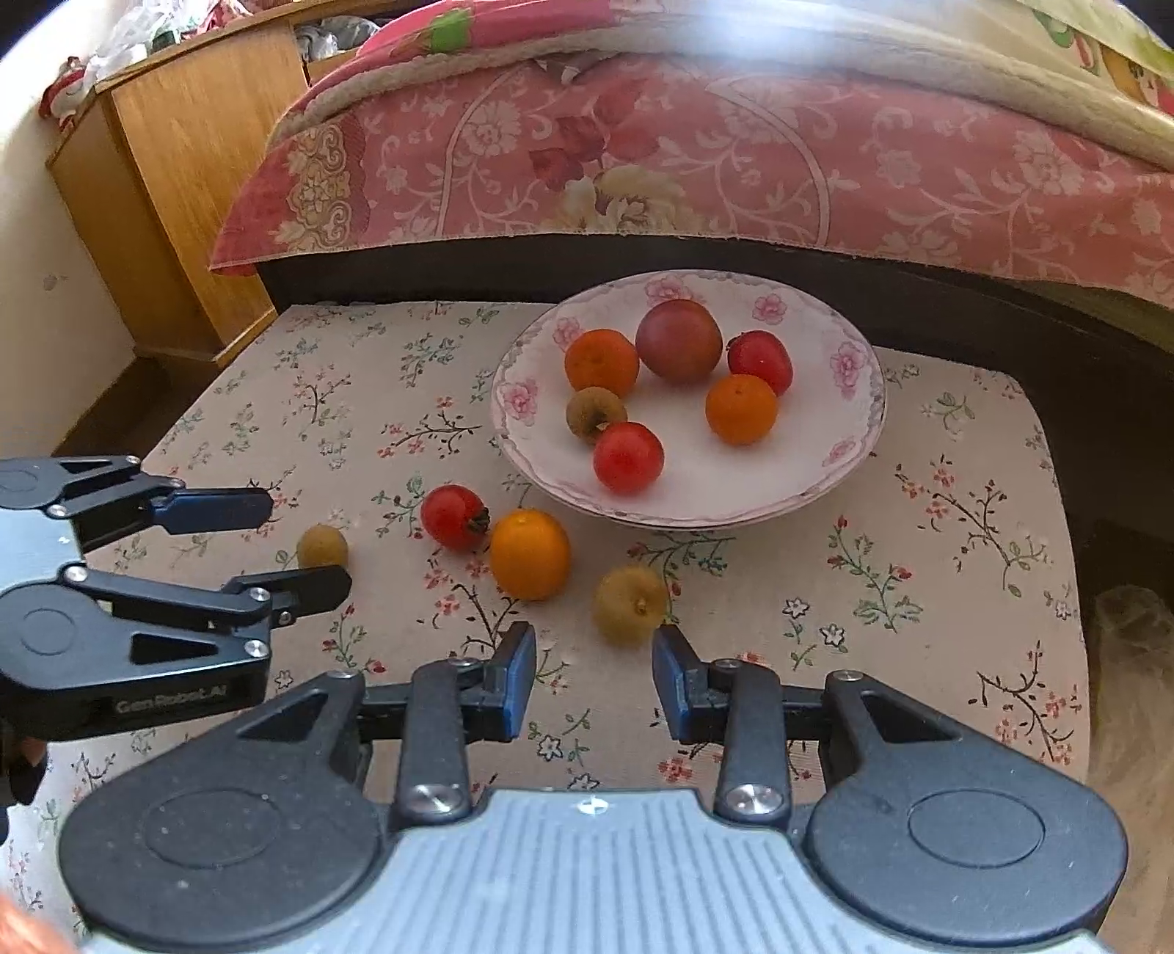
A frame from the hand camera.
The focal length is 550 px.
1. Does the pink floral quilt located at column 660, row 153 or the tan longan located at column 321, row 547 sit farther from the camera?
The pink floral quilt sits farther back.
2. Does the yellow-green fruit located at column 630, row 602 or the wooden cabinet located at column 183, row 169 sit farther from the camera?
The wooden cabinet sits farther back.
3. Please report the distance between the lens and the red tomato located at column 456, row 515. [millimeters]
Approximately 223mm.
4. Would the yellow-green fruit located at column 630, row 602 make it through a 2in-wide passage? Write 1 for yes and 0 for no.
1
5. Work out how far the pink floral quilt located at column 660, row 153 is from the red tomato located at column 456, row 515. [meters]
Roughly 0.226m in a straight line.
